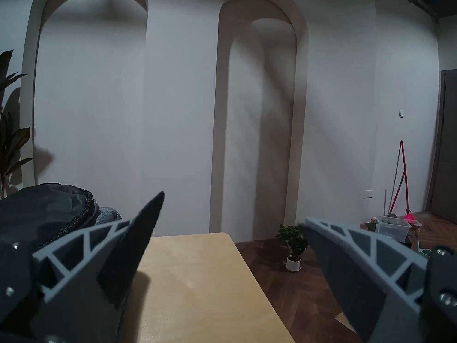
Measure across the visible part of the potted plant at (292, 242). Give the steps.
True size ≈ 31.1 cm
Edge pixels: (287, 226), (300, 265)
Size in pixels = √((300 − 287)² + (265 − 226)²) = 41 px
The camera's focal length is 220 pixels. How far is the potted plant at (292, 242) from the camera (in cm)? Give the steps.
Depth = focal length × true size / size in pixels = 220 × 31.1 / 41 = 166.9 cm
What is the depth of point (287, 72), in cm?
196.7
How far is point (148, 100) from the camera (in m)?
1.470
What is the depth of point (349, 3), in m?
1.885
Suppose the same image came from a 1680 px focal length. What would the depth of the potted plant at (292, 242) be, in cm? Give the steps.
Depth = focal length × true size / size in pixels = 1680 × 31.1 / 41 = 1274.3 cm
